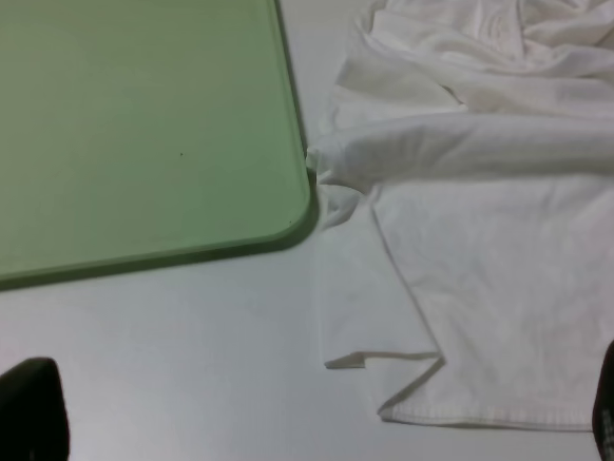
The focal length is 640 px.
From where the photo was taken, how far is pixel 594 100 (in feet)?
1.531

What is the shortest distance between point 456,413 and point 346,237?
128 mm

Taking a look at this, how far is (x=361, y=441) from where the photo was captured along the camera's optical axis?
0.353 m

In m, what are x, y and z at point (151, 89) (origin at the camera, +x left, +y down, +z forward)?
(0.115, -0.104, 0.476)

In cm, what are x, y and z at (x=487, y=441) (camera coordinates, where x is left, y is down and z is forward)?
(-9.9, 11.6, 35.3)

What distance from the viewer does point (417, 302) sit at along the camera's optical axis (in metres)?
0.395

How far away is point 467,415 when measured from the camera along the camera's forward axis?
14.14 inches

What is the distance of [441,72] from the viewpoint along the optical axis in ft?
1.600

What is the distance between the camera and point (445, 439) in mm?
353

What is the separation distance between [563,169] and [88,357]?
0.332m

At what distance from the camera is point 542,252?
412 millimetres

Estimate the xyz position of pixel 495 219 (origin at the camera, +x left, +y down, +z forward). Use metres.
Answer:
(-0.124, -0.007, 0.425)

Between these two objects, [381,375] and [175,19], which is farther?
[175,19]

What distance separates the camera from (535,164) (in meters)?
0.441

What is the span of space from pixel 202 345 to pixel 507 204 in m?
0.221

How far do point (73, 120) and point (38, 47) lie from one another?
0.084m

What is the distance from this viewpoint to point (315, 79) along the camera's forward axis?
1.603 ft

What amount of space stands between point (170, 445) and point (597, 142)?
337mm

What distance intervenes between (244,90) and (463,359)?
0.247 m
